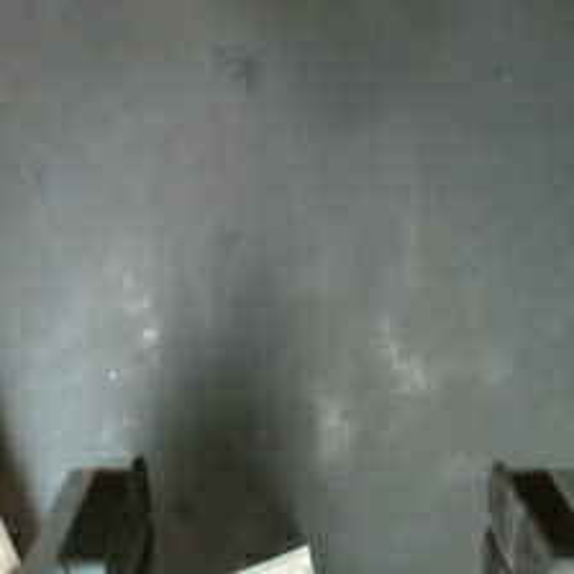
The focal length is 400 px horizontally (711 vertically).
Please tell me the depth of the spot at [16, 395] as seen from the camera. Approximately 144 mm.
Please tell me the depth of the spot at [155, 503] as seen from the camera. Approximately 157 mm.
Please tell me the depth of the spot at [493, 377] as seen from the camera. Approximately 146 mm.
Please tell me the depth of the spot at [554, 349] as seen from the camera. Approximately 144 mm.
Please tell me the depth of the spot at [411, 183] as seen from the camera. Approximately 127 mm.
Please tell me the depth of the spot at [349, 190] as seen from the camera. Approximately 128 mm.
